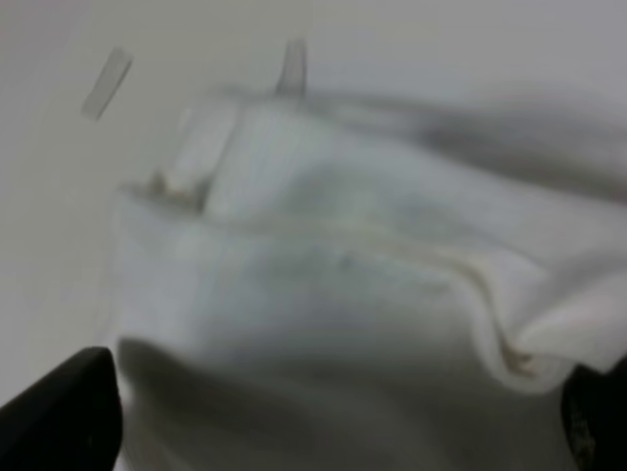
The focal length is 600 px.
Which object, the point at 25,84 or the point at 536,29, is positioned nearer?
the point at 536,29

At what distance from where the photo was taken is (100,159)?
24.3 cm

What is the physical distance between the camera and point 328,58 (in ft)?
0.706

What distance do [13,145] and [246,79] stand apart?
0.370 ft

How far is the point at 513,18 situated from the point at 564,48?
0.064 ft

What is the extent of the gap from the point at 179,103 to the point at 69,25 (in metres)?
0.078

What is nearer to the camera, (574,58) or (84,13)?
(574,58)

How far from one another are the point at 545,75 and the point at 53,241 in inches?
7.44

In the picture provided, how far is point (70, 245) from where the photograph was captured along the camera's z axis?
0.236 m

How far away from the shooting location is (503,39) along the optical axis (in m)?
0.194

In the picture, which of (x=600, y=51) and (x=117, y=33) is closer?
(x=600, y=51)

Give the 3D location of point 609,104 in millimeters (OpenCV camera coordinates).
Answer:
(87, -38, 177)

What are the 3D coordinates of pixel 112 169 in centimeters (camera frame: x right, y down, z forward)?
(-8.0, -2.6, 23.9)

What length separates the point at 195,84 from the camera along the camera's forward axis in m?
0.235

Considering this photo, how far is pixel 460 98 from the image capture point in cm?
19.3

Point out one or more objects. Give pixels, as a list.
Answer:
- white short sleeve [333,255]

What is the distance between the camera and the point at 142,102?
243mm

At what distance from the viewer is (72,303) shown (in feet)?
0.742
